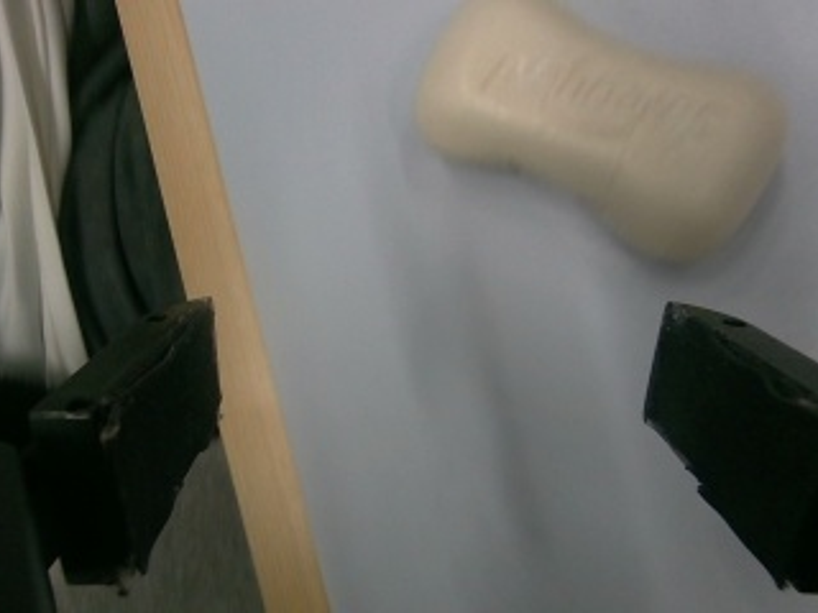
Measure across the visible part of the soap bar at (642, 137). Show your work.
Actual span ≈ 9.3 cm
Endpoints: (442, 38), (761, 196)
Span in the image = sqrt((761 - 442)^2 + (196 - 38)^2) = 356 px
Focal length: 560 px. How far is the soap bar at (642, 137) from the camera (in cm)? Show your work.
Depth = focal length * actual span / span in the image = 560 * 9.3 / 356 = 14.6 cm
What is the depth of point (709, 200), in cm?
13.6
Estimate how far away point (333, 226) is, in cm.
18.1
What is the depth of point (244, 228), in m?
0.19
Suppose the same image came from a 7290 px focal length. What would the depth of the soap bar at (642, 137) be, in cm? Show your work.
Depth = focal length * actual span / span in the image = 7290 * 9.3 / 356 = 190.4 cm
